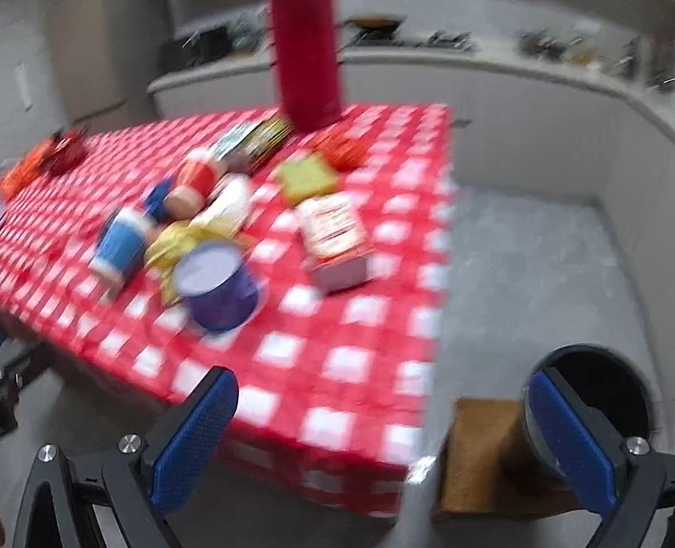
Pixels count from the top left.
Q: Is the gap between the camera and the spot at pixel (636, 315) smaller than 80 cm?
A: Nope.
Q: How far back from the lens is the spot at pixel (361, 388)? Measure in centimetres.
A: 25.3
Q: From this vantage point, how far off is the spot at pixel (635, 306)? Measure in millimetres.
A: 1167
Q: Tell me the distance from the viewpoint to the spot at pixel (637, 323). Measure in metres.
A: 1.106
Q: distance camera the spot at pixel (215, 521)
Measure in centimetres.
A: 86.4
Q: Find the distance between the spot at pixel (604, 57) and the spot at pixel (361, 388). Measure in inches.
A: 95.7
